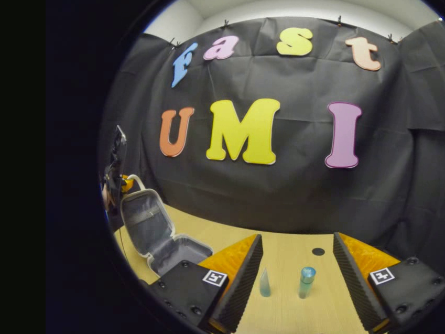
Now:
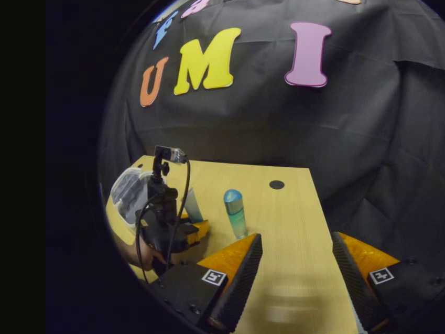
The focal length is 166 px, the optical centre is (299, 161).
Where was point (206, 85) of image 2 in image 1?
[246, 159]
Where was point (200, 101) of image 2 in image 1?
[240, 173]
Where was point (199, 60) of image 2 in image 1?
[236, 128]
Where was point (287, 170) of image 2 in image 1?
[325, 237]
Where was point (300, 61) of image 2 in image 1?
[338, 145]
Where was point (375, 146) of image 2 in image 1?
[394, 208]
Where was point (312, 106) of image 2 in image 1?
[345, 182]
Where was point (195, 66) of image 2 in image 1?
[231, 134]
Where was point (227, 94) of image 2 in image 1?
[270, 171]
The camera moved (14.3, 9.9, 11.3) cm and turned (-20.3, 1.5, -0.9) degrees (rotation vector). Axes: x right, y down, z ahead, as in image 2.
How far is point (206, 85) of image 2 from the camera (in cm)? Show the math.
Same point in image 1: (246, 159)
Lens distortion: too large to triangulate
Depth by eye ≈ 53.9 cm
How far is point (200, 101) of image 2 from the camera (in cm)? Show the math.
Same point in image 1: (240, 173)
Lens distortion: too large to triangulate
Depth by eye ≈ 56.7 cm
